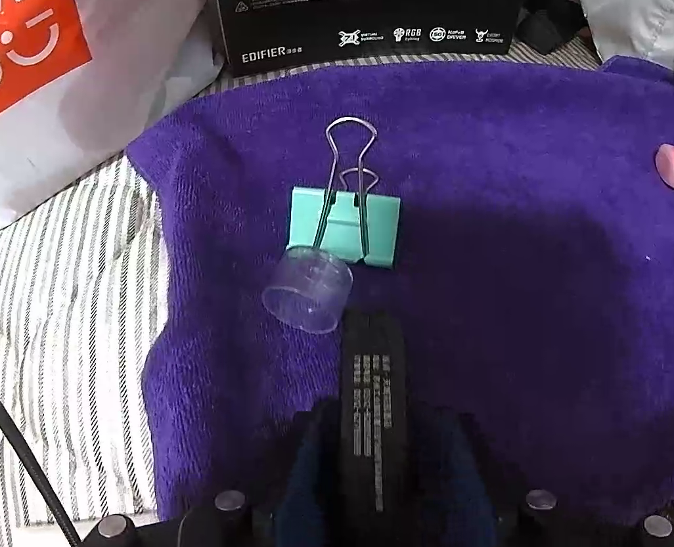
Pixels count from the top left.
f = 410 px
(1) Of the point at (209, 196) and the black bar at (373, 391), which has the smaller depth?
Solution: black bar at (373, 391)
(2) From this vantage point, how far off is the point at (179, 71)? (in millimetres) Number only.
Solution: 213
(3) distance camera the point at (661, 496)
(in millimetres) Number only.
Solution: 93
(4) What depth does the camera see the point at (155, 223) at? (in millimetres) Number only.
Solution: 184
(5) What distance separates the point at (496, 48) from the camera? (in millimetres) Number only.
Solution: 261
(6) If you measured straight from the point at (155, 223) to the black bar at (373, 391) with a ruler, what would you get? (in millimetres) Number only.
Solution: 136
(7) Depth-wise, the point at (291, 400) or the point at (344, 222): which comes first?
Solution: point at (291, 400)
